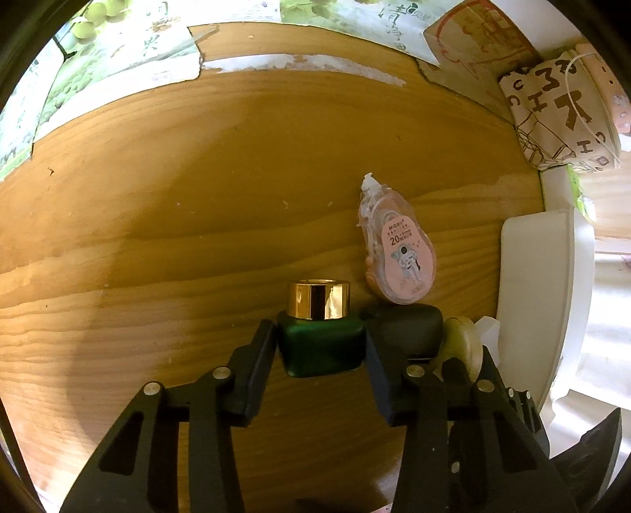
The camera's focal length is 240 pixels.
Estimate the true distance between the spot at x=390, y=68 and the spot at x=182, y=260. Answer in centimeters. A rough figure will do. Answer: 21 cm
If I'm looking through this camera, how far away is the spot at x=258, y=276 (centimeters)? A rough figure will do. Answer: 13 cm
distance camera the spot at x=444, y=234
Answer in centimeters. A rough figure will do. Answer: 17 cm
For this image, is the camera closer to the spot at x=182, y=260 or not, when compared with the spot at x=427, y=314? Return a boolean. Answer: true
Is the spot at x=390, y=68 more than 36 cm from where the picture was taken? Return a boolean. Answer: false
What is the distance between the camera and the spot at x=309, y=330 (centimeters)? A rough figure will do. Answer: 10 cm
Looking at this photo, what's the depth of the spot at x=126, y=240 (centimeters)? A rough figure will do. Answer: 10 cm
